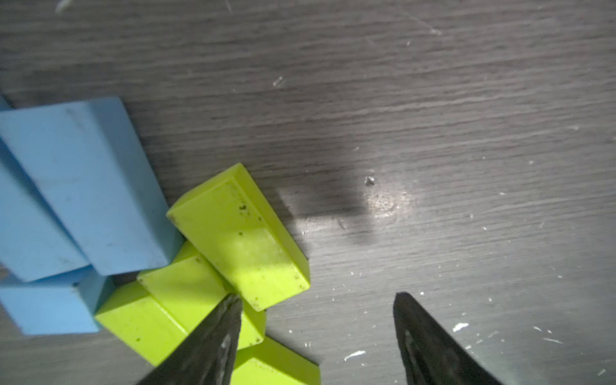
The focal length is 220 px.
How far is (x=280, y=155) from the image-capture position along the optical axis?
0.086m

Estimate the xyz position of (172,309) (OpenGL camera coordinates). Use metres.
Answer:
(-0.061, -0.050, -0.092)

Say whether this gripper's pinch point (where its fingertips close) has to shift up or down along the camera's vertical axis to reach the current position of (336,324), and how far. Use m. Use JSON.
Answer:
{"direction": "down", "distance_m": 0.029}

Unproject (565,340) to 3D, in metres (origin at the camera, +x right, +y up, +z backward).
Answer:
(0.193, -0.112, -0.165)

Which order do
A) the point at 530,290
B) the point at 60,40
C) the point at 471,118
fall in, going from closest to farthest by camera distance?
the point at 60,40, the point at 471,118, the point at 530,290

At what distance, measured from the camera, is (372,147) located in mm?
88

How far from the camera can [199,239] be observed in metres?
0.080

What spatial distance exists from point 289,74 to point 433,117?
0.191ft

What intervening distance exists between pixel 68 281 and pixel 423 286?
0.537 ft

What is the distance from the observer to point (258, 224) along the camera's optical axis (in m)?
0.080

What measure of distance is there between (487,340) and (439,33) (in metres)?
0.192

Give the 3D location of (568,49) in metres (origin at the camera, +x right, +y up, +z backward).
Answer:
(0.096, 0.048, -0.080)

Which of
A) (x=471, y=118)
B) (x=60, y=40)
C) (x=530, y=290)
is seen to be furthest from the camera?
(x=530, y=290)

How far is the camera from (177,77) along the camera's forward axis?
7.2 cm

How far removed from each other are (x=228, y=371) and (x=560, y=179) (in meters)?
0.172

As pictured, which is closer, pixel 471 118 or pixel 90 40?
pixel 90 40

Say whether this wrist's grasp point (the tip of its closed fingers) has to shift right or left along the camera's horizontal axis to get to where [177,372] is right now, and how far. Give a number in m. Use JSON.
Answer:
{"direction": "left", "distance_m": 0.038}

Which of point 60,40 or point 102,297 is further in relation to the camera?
point 102,297

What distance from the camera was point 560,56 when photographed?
0.266 ft

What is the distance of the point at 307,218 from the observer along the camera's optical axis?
0.322ft

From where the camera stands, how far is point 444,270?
0.121 m

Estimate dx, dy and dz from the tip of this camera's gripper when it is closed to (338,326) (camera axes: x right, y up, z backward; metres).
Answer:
(0.015, -0.030, -0.036)

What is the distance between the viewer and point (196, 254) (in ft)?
0.276

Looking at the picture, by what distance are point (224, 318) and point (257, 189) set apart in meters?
0.049

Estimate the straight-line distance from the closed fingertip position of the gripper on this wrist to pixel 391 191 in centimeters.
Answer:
6.0

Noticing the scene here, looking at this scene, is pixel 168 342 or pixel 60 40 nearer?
pixel 60 40

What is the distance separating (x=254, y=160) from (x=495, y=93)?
0.321 feet
